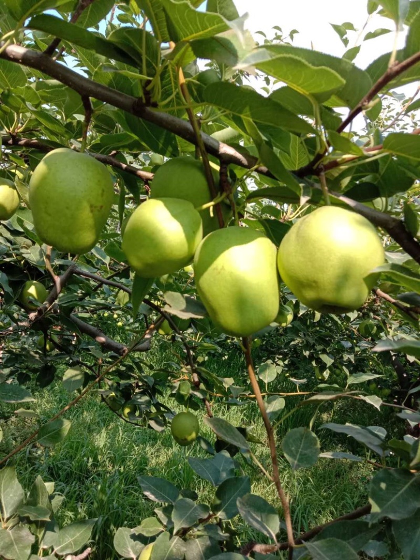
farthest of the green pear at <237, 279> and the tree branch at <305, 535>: The tree branch.
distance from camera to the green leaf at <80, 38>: 55.8 cm.
